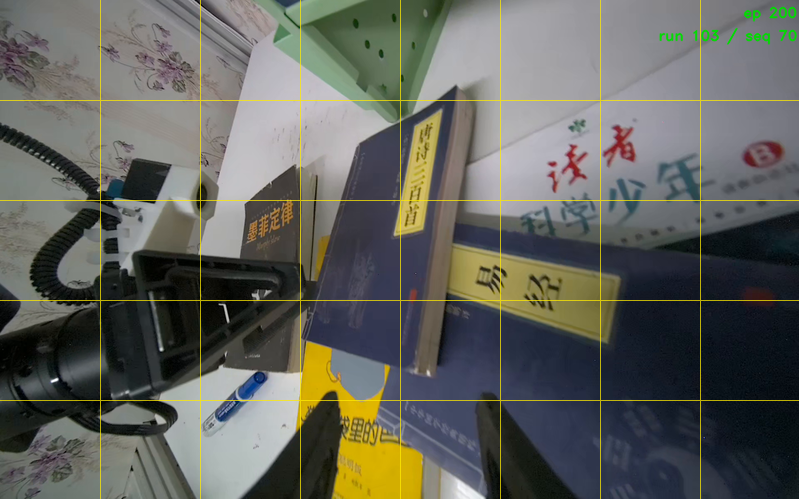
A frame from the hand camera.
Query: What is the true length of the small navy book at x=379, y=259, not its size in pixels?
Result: 18.3cm
